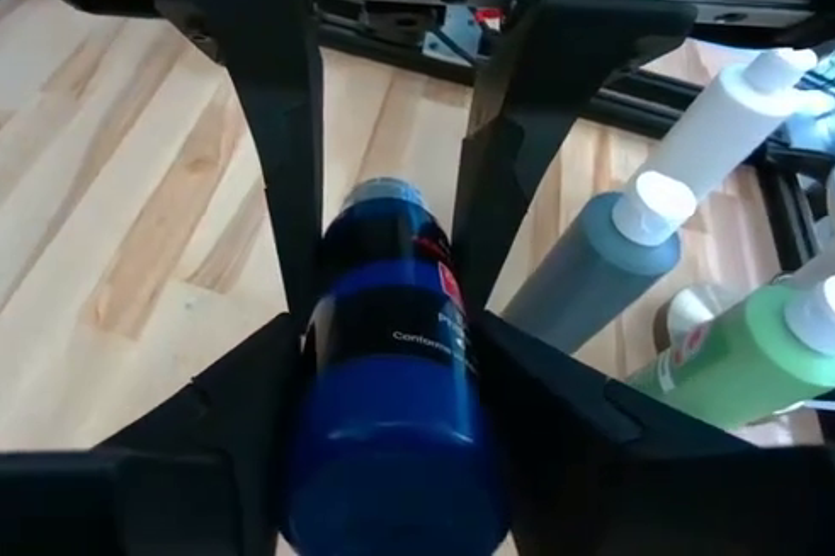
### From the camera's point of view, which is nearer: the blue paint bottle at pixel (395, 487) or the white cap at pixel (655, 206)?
Of the white cap at pixel (655, 206) and the blue paint bottle at pixel (395, 487), the one nearer the lens is the blue paint bottle.

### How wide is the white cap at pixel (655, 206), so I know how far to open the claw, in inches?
The white cap at pixel (655, 206) is roughly 1.3 in across.

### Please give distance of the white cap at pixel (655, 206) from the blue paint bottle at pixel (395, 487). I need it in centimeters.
The white cap at pixel (655, 206) and the blue paint bottle at pixel (395, 487) are 22.3 cm apart.

